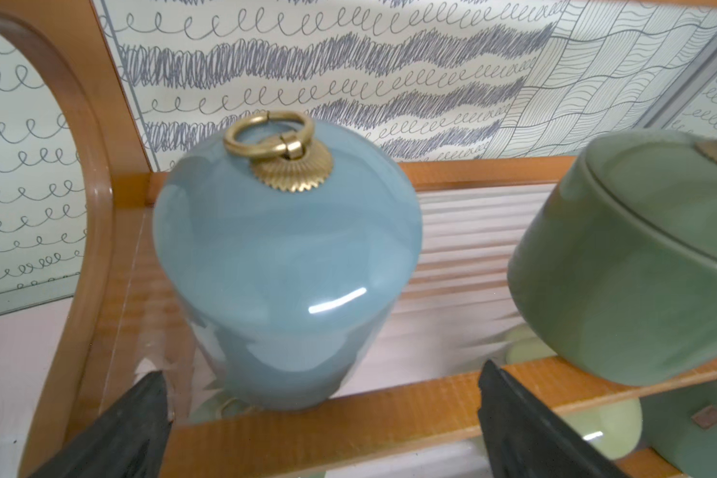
Query: to reach the green canister at (x=651, y=265) the gripper should move how much each direction in its frame
I need it in cm. Number only. Count left and down and forward as positive.
Result: [-10, -3, 2]
